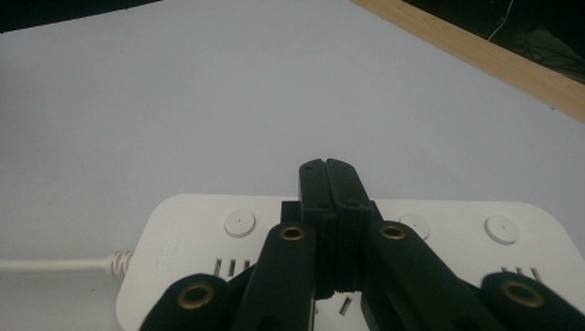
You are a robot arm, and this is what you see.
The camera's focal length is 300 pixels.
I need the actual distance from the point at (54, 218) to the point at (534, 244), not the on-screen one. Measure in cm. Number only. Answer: 26.3
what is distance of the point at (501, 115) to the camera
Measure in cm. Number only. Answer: 24.7
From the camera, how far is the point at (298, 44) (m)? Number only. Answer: 0.319
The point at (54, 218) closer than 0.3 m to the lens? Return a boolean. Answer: true
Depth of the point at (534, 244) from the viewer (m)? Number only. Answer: 0.138
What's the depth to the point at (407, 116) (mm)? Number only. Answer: 246
